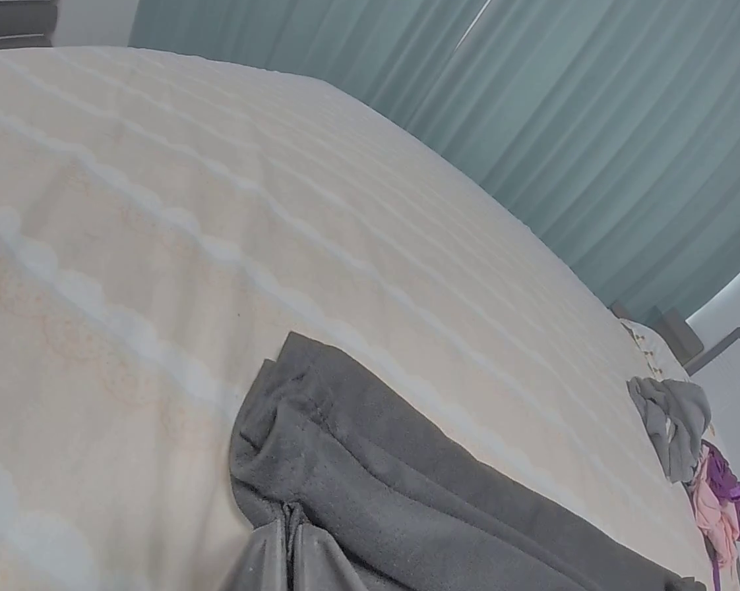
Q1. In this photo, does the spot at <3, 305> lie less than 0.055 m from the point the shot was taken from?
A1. Nope

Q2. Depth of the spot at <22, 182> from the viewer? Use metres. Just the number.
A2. 0.121

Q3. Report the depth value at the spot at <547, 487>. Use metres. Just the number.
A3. 0.206

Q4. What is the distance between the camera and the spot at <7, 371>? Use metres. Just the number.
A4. 0.069

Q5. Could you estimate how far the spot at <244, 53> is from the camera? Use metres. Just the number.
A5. 1.435

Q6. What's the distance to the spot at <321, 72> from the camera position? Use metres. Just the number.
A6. 1.445

